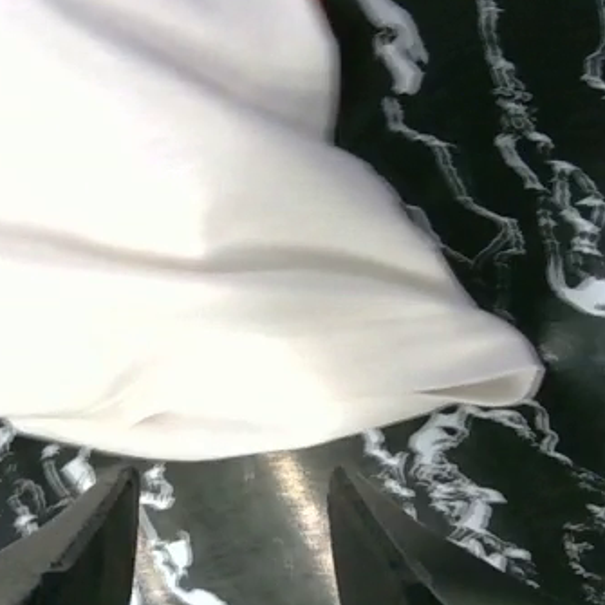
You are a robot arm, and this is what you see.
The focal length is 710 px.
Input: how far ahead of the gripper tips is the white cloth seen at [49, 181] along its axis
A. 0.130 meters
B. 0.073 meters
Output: A
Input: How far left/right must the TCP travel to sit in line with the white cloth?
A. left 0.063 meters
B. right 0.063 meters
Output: A
